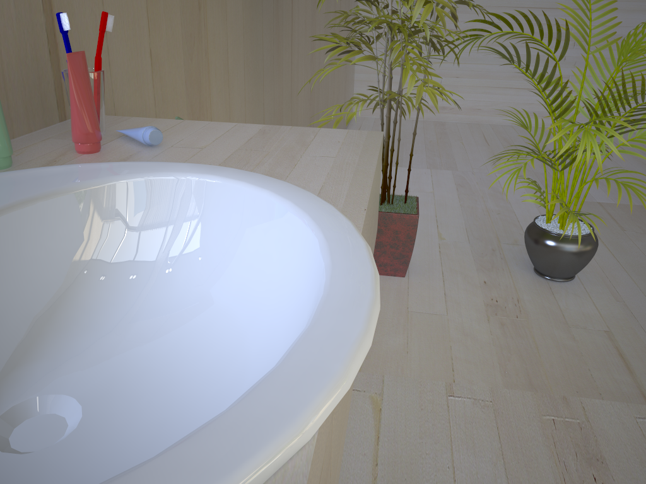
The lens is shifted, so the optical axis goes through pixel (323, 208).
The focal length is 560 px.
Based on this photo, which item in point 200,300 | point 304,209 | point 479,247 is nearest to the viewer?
point 304,209

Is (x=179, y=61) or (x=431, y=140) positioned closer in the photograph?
(x=179, y=61)

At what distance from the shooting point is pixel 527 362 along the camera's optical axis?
63.9 inches

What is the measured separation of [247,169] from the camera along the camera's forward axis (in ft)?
2.32

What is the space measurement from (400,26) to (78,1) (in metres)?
1.07

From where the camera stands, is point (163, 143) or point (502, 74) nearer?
point (163, 143)

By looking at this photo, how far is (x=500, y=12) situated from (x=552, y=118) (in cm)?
418

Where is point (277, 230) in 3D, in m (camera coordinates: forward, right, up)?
(0.57, -0.05, -0.02)

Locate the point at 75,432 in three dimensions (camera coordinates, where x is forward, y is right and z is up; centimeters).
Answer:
(47, -21, -19)

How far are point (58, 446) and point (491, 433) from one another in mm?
1148

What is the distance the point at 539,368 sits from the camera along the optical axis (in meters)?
1.60

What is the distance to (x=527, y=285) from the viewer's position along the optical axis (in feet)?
6.77

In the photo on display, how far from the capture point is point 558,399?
1478 mm

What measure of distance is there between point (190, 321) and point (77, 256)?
0.14m

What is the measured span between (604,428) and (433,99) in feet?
3.33

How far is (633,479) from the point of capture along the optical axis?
4.05 feet

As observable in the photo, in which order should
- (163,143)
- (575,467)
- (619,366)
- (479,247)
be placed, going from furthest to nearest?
(479,247), (619,366), (575,467), (163,143)

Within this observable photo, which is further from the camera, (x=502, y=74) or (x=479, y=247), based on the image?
(x=502, y=74)

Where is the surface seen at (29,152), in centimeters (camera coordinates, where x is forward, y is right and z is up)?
(75, -40, 8)

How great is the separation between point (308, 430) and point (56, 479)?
26cm

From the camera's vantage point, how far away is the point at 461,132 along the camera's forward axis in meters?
5.64

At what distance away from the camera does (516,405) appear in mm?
1451

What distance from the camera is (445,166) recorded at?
446 centimetres
